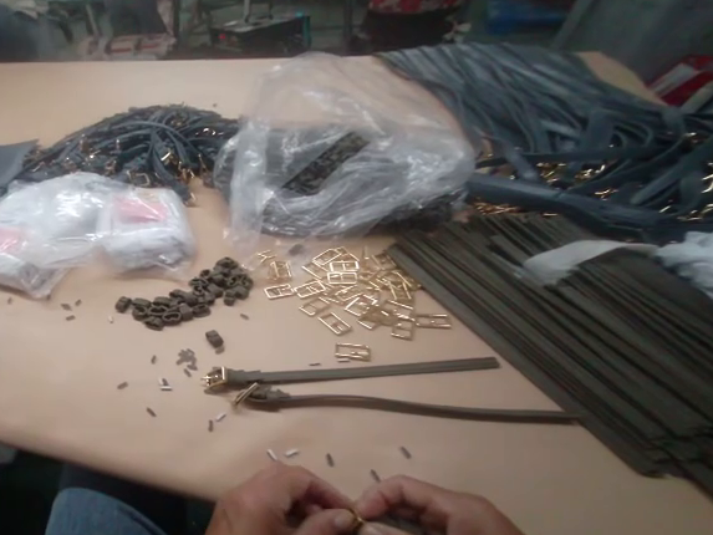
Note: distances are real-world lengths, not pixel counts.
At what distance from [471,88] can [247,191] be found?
0.593m

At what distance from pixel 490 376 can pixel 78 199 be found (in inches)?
18.65

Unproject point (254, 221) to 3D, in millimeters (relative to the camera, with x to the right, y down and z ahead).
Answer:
(-110, -71, 450)

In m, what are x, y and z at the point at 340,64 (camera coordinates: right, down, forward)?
(-0.019, -0.251, 0.411)

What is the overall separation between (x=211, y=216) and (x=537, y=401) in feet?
1.381

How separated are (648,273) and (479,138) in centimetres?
40.7

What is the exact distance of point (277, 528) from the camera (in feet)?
0.664

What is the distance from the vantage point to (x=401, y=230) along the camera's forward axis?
21.23 inches

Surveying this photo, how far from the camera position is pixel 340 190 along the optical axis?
0.496m

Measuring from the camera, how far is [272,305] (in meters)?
0.416

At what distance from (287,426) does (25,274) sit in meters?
0.342

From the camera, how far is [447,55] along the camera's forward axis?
3.372 feet

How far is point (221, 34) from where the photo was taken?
2.053 m

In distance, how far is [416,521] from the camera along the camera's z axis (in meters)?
0.264

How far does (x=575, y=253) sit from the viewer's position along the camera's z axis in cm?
49.1

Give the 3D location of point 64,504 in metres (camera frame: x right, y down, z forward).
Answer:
(-0.233, 0.274, 0.260)

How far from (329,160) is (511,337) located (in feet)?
1.113

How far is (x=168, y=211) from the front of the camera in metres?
0.461
